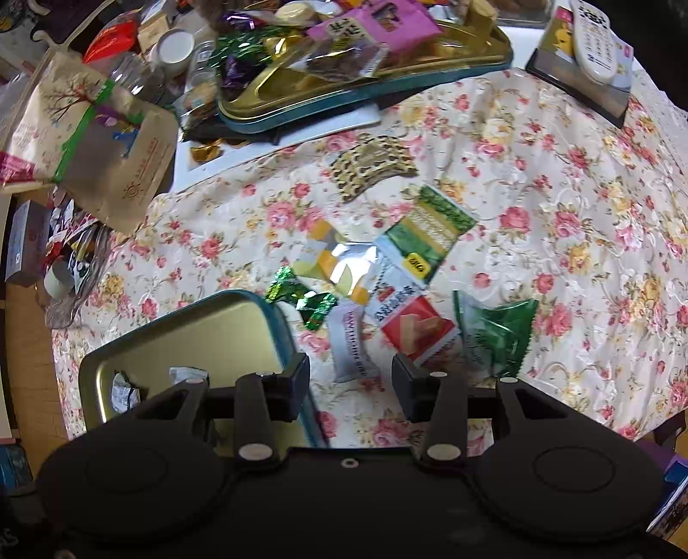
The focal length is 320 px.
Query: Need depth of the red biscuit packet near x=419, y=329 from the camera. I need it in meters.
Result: The red biscuit packet near x=419, y=329 sits about 0.233 m away.
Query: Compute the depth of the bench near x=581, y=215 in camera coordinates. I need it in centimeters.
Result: Around 22.5 cm.
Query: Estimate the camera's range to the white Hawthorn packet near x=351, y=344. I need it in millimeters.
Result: It's 238 mm away.
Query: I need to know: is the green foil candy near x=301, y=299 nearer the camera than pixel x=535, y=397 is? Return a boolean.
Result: False
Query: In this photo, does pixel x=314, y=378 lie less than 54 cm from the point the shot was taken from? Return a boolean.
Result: True
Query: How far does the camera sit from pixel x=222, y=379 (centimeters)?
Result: Roughly 27.0 cm.
